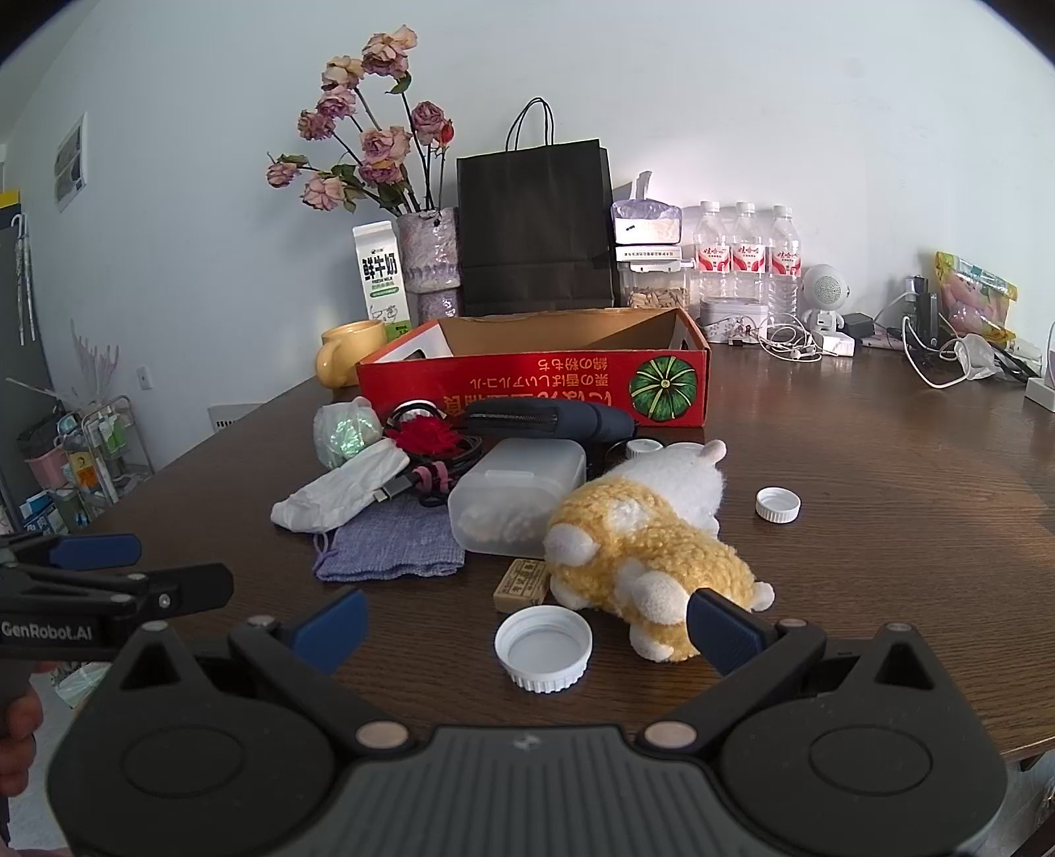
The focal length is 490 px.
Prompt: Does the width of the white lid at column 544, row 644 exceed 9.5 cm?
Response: No

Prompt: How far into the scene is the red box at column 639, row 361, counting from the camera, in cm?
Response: ~40 cm

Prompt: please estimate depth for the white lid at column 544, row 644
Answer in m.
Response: ~0.21 m

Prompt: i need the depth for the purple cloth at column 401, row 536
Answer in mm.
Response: ~295 mm

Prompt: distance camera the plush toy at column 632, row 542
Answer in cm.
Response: ~20 cm

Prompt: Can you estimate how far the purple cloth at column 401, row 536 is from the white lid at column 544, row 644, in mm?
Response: ~126 mm

